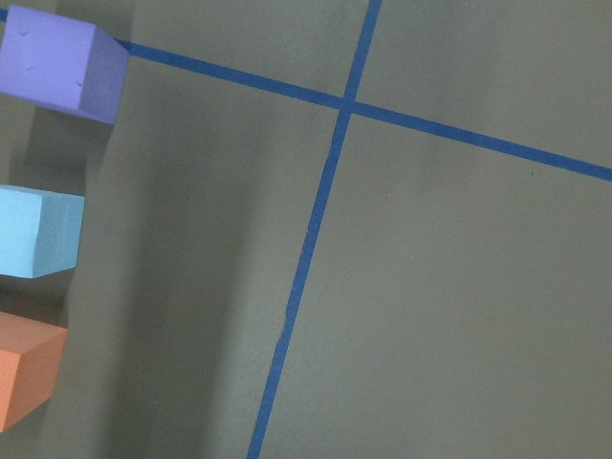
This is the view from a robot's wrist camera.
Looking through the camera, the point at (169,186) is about 36.6 centimetres away.
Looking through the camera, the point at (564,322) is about 37.7 centimetres away.
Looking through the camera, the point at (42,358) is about 34.2 centimetres away.
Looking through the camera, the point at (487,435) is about 38.2 centimetres away.
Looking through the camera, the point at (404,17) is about 36.2 centimetres away.
